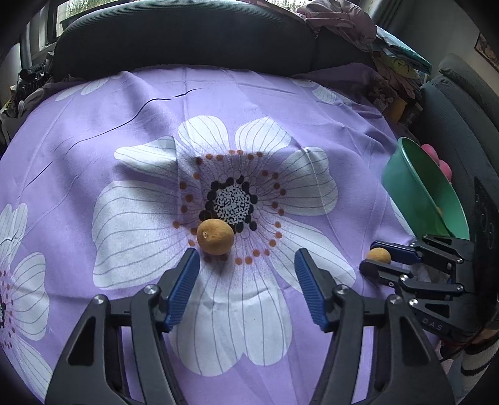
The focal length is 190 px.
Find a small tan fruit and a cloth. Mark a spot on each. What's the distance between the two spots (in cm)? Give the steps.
Small tan fruit: pixel (215, 235), depth ≈ 13.1 cm
Cloth: pixel (111, 170), depth ≈ 12.2 cm
Difference across the image ≈ 9.9 cm
Depth difference = 13.1 − 12.2 = 0.9 cm
Total distance = √(difference across the image² + depth difference²) = √(9.9² + 0.9²) = 9.9 cm
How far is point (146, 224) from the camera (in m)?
0.124
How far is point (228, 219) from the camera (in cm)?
15.6
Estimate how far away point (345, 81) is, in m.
0.462
